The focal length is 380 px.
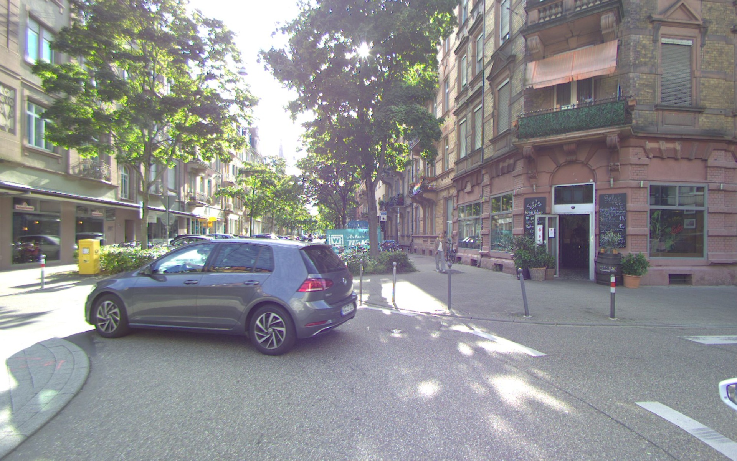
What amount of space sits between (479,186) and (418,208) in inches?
481

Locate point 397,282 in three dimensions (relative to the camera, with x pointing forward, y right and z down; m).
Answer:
(11.81, 0.83, 1.49)

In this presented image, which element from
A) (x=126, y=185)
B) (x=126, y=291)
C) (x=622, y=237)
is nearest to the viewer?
(x=126, y=291)

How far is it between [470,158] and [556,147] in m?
5.97

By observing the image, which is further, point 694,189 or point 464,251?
point 464,251

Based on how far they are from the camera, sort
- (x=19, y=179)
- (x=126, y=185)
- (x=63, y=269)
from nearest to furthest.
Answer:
(x=63, y=269), (x=19, y=179), (x=126, y=185)

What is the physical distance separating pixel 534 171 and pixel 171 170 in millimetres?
29726

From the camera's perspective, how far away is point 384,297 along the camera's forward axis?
9.43 metres

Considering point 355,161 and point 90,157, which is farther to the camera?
point 90,157

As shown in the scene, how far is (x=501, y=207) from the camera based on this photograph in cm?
1665

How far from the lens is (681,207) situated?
12535 millimetres

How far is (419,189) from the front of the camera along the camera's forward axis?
25576mm

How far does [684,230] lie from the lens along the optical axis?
41.1 feet

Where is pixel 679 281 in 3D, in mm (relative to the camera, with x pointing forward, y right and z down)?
(11658, 9522, 1436)

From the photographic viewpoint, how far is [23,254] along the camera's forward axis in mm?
19646

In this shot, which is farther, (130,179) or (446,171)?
(130,179)

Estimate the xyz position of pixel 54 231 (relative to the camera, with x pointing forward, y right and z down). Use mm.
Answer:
(18278, -15318, -70)

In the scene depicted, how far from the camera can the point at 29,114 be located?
1671 cm

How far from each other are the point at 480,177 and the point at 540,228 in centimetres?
469

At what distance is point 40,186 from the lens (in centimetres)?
1547

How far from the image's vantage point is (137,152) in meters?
15.4

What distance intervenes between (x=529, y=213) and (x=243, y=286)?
11175 mm

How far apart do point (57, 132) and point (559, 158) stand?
19241 millimetres
